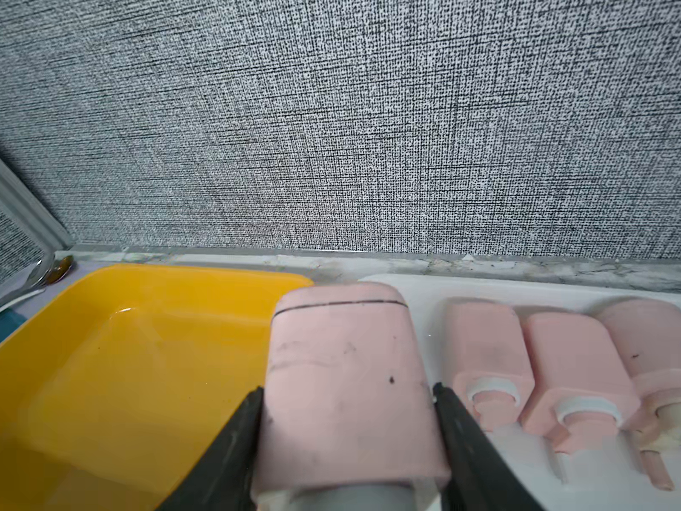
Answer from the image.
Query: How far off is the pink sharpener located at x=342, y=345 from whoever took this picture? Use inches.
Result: 3.4
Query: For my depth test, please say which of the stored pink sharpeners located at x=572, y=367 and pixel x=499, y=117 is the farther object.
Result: pixel x=499, y=117
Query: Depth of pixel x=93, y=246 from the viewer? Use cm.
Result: 60.6
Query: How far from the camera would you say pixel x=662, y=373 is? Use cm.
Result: 18.3
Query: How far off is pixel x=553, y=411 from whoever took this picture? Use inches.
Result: 8.3
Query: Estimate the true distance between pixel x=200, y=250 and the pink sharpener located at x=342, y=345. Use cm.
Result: 51.6
